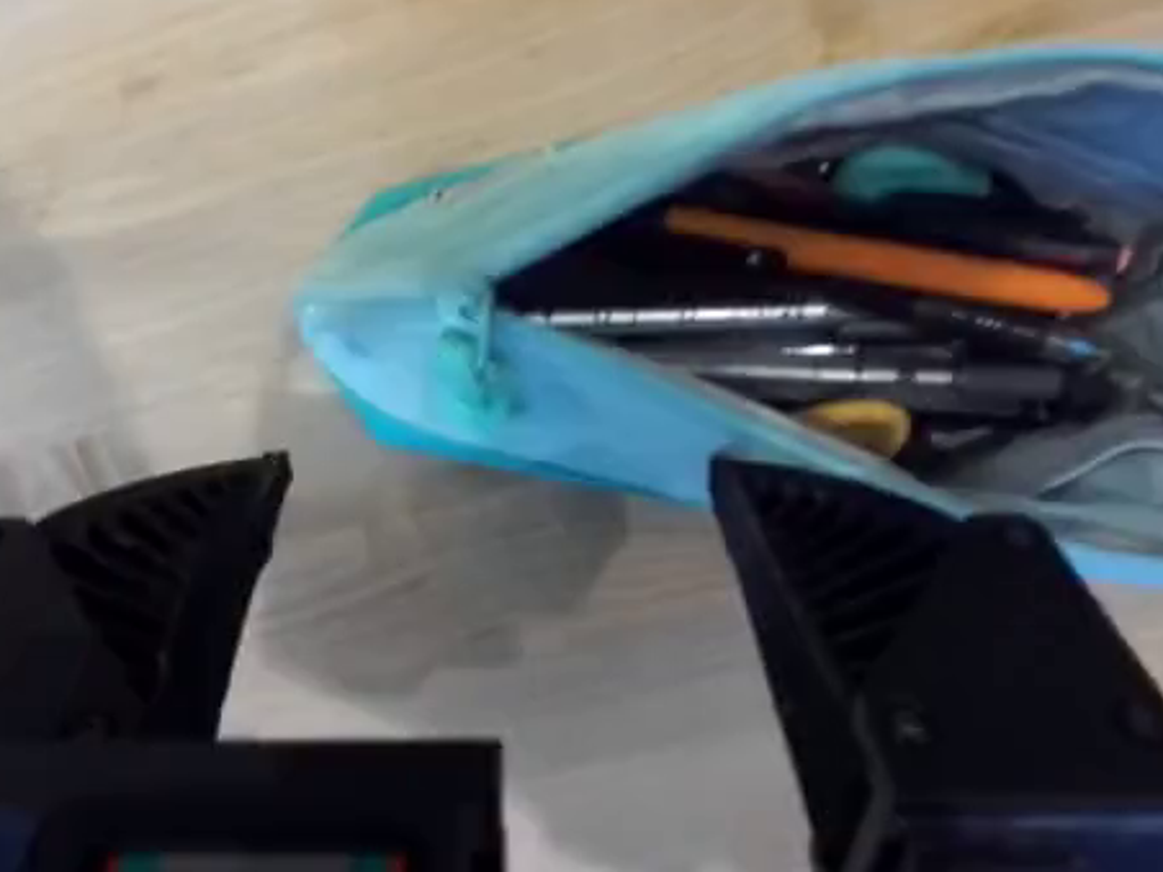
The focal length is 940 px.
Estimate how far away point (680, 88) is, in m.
0.28
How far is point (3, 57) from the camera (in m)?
0.29
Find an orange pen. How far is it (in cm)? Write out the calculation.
Position in the image: (904, 266)
Edge pixels: (668, 226), (1110, 300)
Apparent size = sqrt((1110 - 668)^2 + (300 - 226)^2) = 448 px
Real size ≈ 11.3 cm
Depth = focal length * real size / apparent size = 940 * 11.3 / 448 = 23.7 cm
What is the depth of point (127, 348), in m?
0.30
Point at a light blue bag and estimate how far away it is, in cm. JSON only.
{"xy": [1133, 135], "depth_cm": 20.9}
